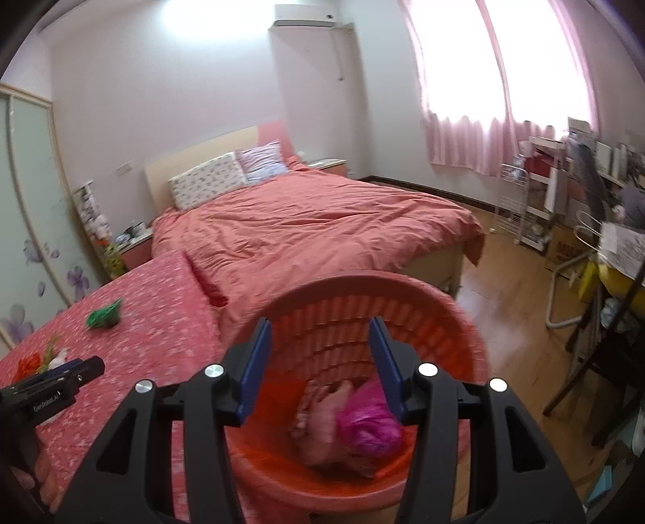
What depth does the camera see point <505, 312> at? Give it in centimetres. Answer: around 104.5 centimetres
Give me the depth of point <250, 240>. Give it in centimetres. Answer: around 111.9 centimetres
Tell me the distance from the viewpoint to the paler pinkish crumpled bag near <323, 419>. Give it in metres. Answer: around 0.334 metres
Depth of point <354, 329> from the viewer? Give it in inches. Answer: around 14.7 inches
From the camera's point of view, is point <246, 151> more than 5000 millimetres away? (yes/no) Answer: no
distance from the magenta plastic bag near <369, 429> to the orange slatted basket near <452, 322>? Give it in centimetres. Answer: around 16.8 centimetres
